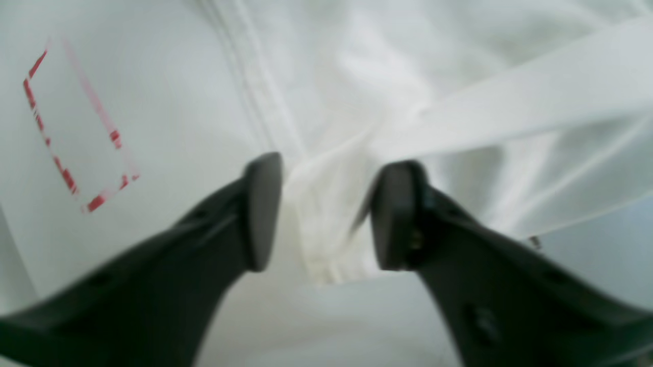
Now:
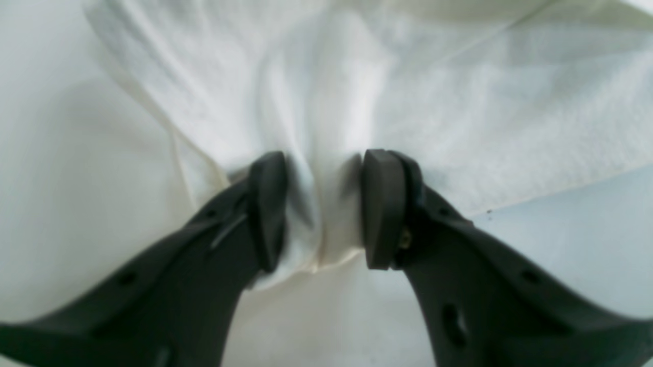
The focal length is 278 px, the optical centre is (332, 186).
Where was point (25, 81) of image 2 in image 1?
[200, 161]
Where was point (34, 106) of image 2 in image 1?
[209, 177]
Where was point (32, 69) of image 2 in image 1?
[203, 153]
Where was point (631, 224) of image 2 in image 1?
out of view
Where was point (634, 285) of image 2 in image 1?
out of view
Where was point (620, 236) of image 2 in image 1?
out of view
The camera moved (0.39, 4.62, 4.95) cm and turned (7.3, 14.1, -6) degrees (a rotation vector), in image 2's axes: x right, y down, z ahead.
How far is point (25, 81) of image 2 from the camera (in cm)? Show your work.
Match in image 1: (200, 161)
Lens distortion: too large to triangulate
Depth ≈ 13.5 cm
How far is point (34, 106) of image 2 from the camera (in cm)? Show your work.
Match in image 1: (209, 177)
Lens distortion: too large to triangulate
Depth ≈ 13.5 cm
